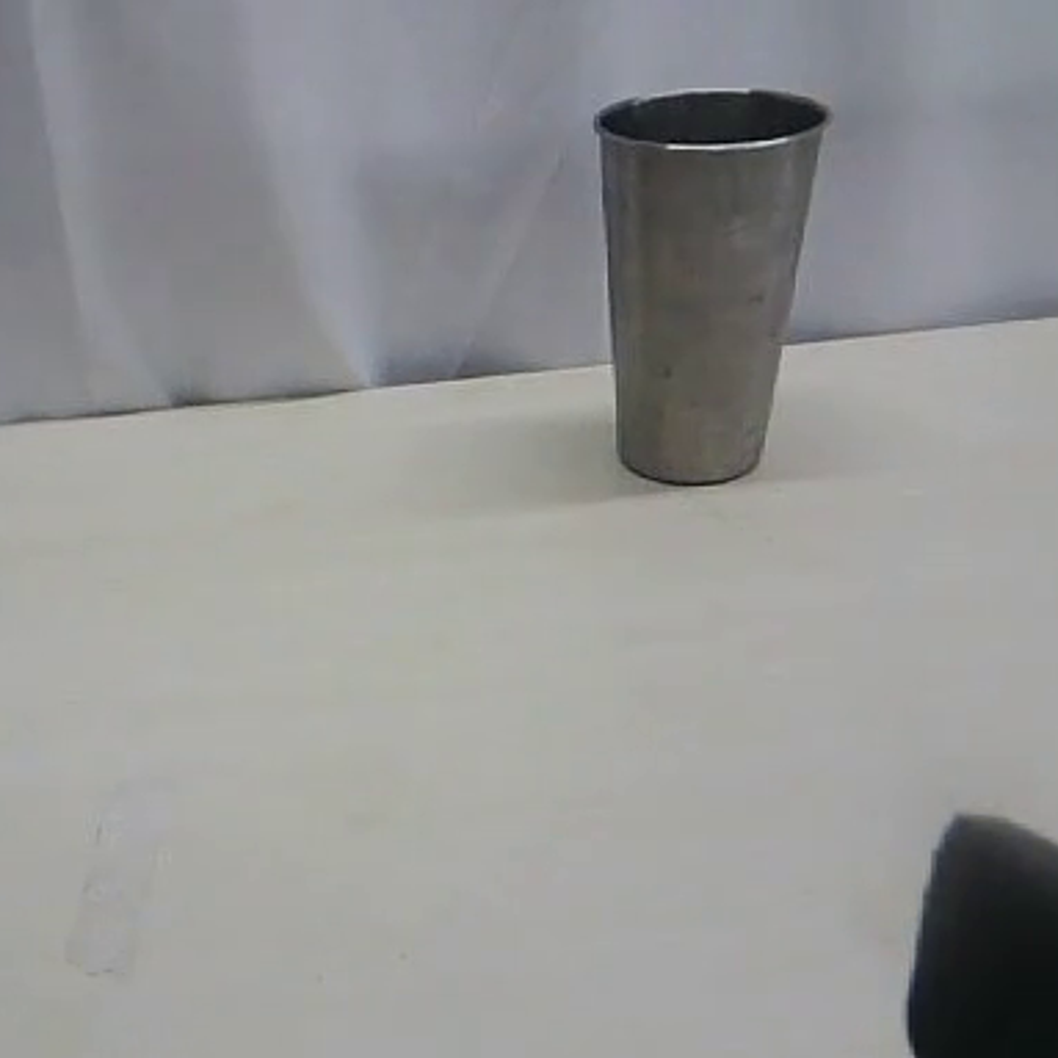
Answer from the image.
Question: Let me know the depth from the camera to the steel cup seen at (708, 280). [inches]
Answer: 20.1 in

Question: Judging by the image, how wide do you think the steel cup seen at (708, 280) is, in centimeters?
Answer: 7.1 cm

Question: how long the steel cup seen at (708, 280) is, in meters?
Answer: 0.159 m

